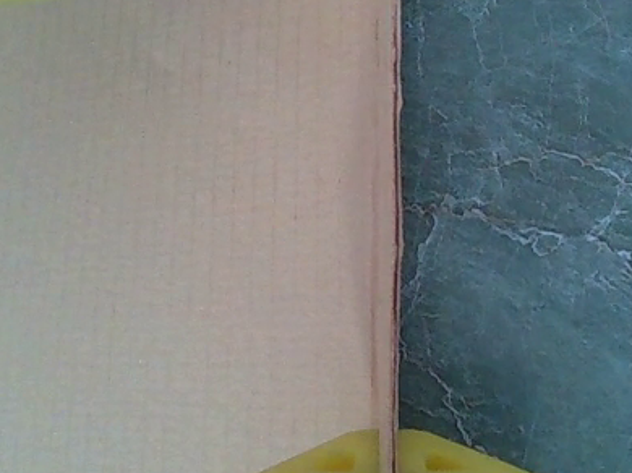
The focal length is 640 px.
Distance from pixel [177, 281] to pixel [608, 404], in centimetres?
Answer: Roughly 8.7cm.
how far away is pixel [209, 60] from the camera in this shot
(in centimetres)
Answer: About 13.1cm from the camera.
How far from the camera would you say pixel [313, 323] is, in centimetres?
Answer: About 11.2cm from the camera.
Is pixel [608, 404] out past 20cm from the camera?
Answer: no
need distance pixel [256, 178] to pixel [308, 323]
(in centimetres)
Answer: ~2.9cm
